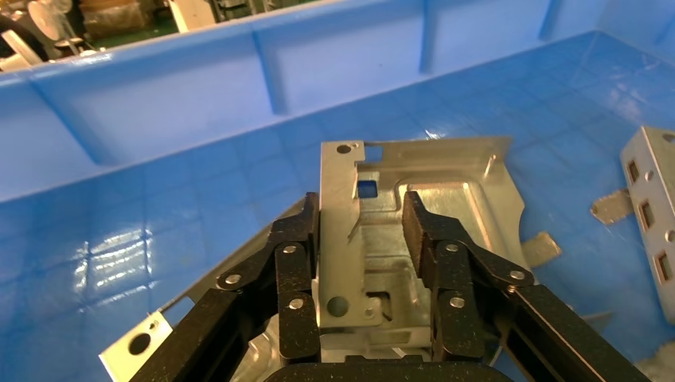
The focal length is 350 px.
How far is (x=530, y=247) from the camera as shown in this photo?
0.633 ft

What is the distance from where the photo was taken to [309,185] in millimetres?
229

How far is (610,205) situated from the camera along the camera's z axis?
207 mm
